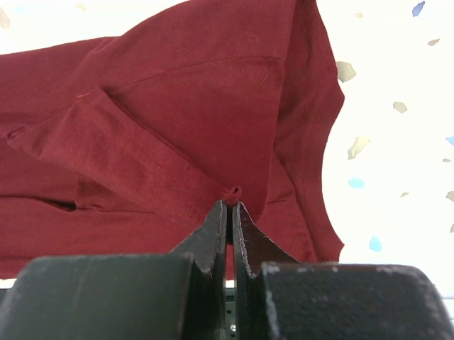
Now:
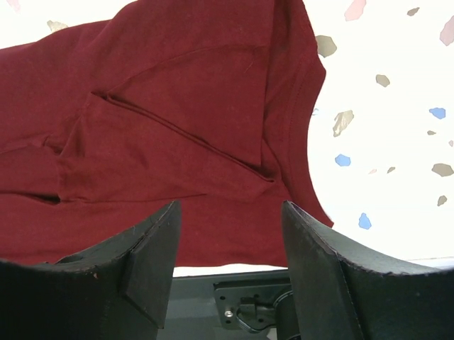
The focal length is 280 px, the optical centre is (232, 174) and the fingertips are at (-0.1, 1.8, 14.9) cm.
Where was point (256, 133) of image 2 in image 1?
[266, 149]
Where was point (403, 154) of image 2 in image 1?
[417, 179]
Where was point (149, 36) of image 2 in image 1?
[165, 43]
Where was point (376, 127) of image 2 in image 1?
[391, 152]
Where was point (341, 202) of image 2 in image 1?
[352, 224]
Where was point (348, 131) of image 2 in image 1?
[363, 154]
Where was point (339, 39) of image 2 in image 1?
[358, 64]
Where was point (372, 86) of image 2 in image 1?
[389, 112]
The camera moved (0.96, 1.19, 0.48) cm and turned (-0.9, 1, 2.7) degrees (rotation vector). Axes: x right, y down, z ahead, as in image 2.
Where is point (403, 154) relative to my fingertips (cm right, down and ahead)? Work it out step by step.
Same point in image 1: (417, 179)
Lens distortion: small, but the shift is too small to rely on once the turn is undone
Depth ≈ 25.4 cm
Right of the camera ≈ 15.7 cm
Down from the camera ≈ -1.9 cm
From the fingertips = (right, down, depth) − fingertips = (15.7, -1.9, 25.4) − (-0.1, 1.8, 14.9) = (15.8, -3.7, 10.5) cm
Is that point where the fingertips would close? no
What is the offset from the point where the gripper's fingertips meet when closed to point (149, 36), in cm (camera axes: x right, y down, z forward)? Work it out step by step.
Same point in image 1: (165, 43)
Lens distortion: small
Corrected for the turn = (165, 43) rotated by (0.9, -1, -2.7) degrees = (153, 40)
Shift in x = 153 − 149 = 4 px, too small to triangulate
Depth ≈ 21.4 cm
Right of the camera ≈ -6.4 cm
Down from the camera ≈ -10.7 cm
From the fingertips = (right, down, depth) − fingertips = (-6.4, -10.7, 21.4) − (-0.1, 1.8, 14.9) = (-6.3, -12.5, 6.5) cm
Is that point where the fingertips would close? no
